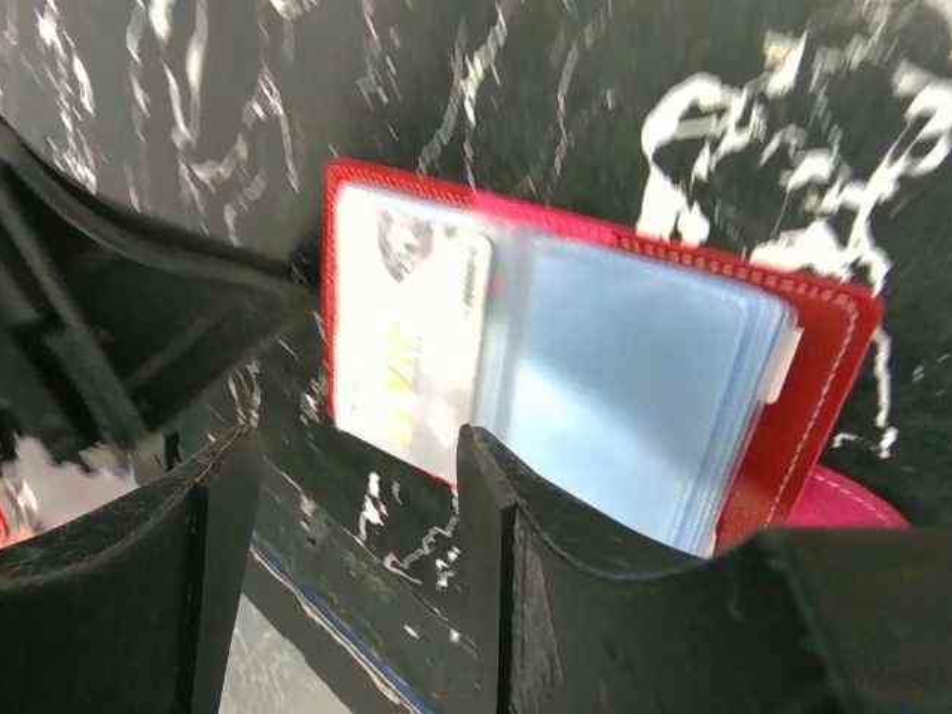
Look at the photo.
* **forward gap from fingertips along the approach axis to the card holder near [832, 308]:** 11 mm
* **the card holder near [832, 308] left/right of gripper:** right
